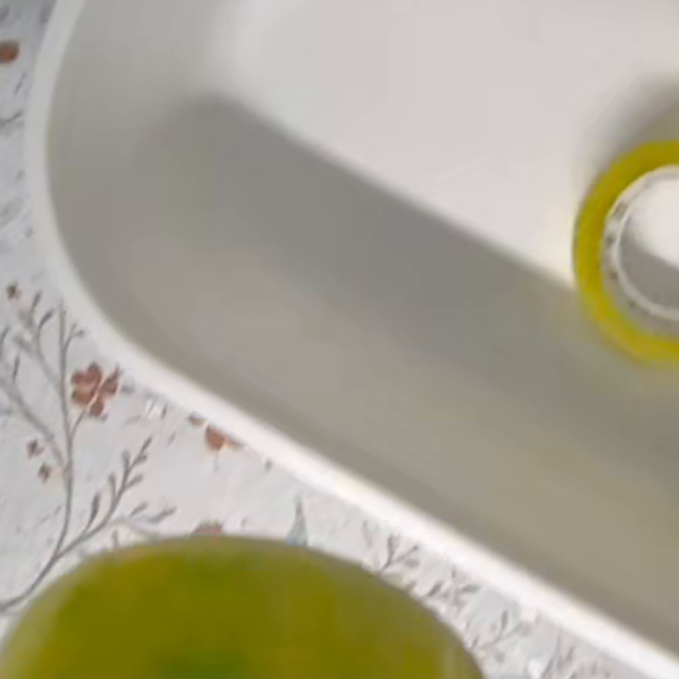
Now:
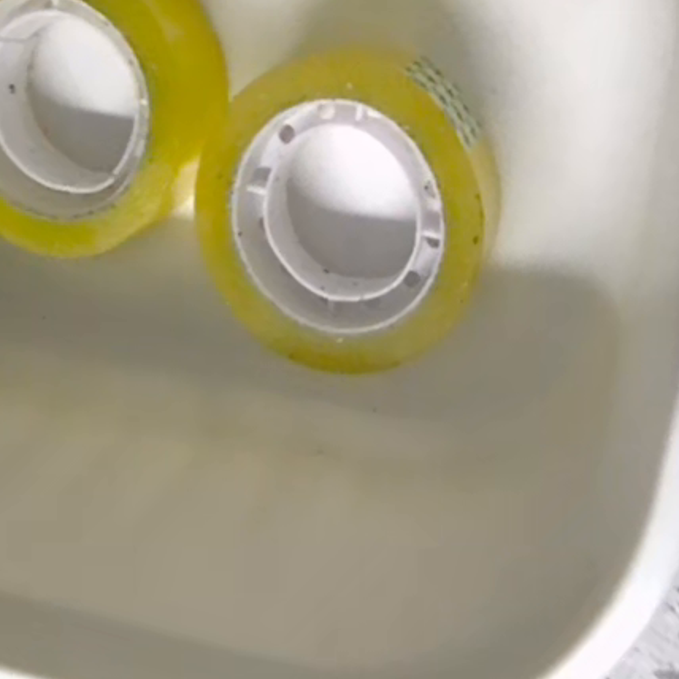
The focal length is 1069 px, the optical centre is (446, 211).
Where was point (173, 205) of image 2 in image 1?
out of view
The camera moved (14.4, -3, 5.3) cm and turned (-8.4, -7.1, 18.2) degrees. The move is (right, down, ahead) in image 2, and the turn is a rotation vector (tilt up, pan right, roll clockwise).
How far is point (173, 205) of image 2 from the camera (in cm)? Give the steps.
Same point in image 1: out of view, so can't triangulate
Depth by eye ≈ 19.2 cm
